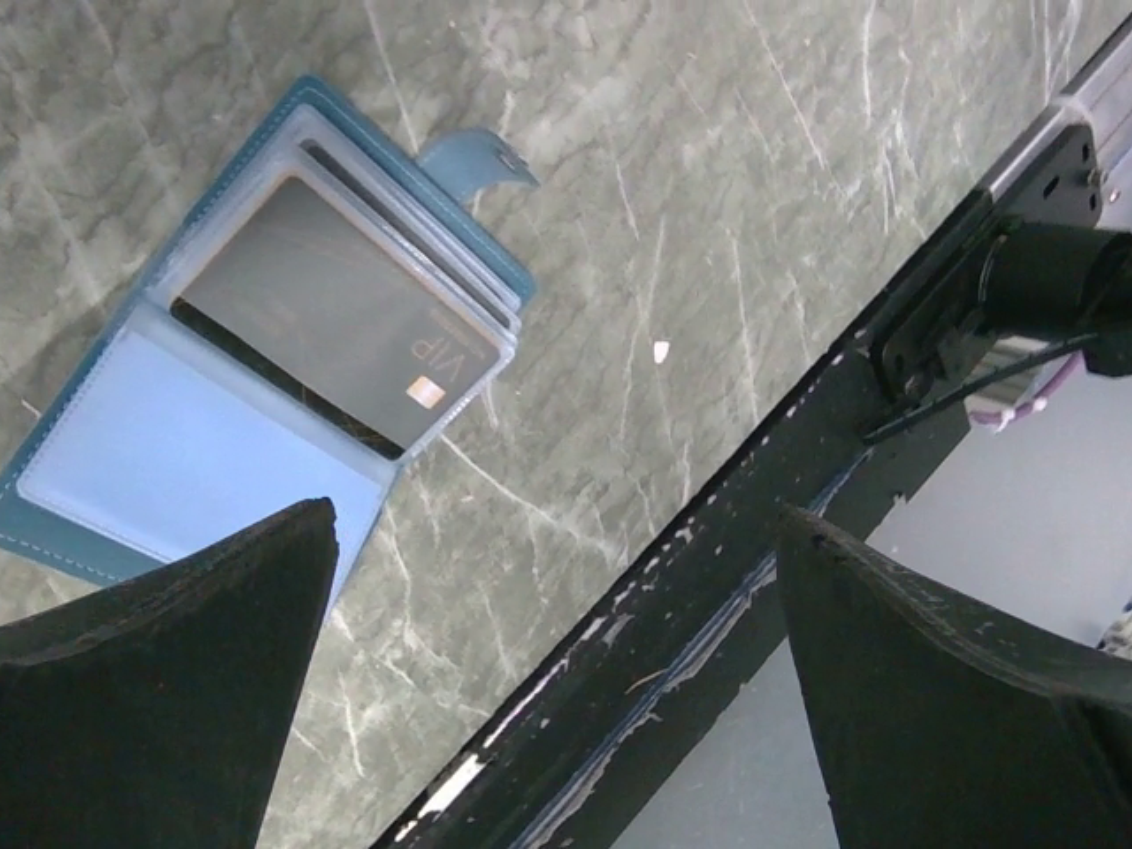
- Need to know how long the dark grey card at [306, 301] is before moving on. No need to be exact.
- 84 mm
- width check, the dark grey card at [306, 301] vs 70 mm: is it wider
- no
- the depth at the card holder at [175, 446]? No need to be exact.
- 217 mm
- need distance the dark grey card at [306, 301] to the card holder at [175, 446]
No need to be exact.
- 56 mm
- Distance of the dark grey card at [306, 301] from the lens? No need to be exact.
- 225 mm
